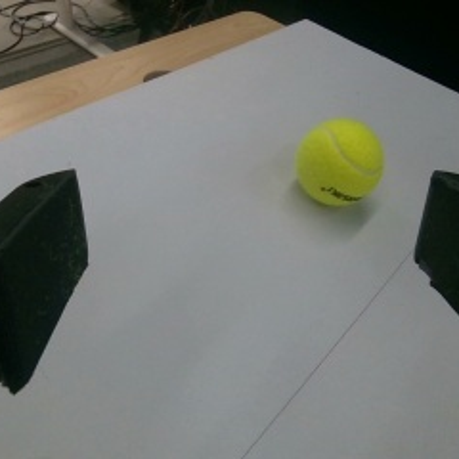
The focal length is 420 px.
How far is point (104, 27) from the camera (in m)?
1.916
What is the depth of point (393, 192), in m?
0.360
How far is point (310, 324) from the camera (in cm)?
25.9
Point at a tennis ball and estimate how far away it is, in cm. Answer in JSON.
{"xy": [339, 161], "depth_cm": 29.1}
